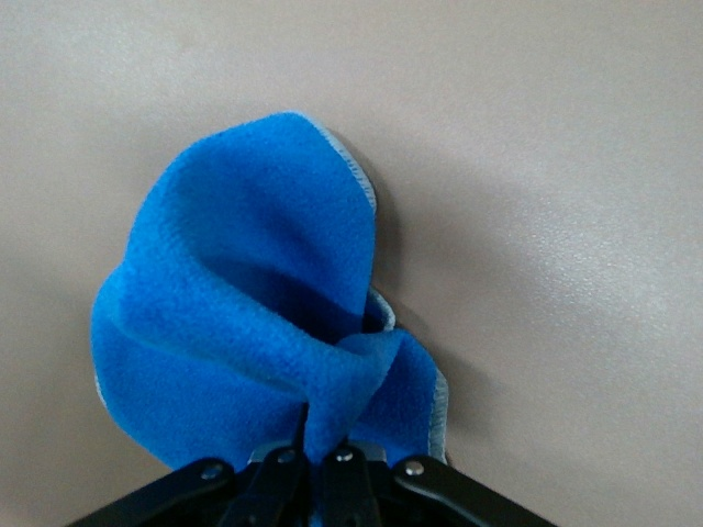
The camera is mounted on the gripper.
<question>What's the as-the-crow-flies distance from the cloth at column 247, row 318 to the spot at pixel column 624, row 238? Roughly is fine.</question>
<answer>131 millimetres</answer>
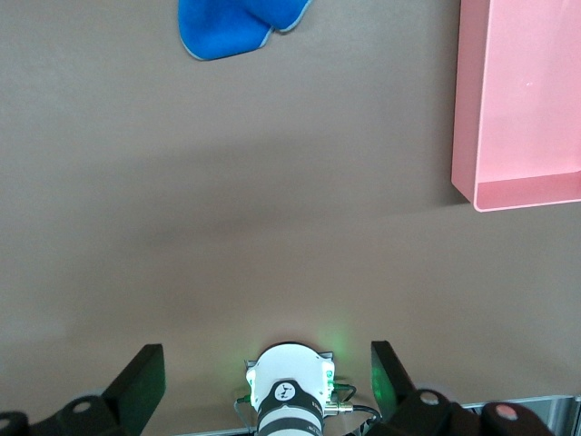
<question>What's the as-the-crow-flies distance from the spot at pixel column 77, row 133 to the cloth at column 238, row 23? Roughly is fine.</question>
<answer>314 millimetres</answer>
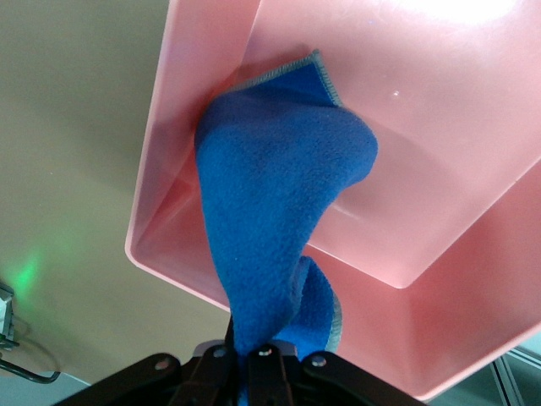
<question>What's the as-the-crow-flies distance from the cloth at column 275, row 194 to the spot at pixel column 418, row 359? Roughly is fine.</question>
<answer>193 millimetres</answer>
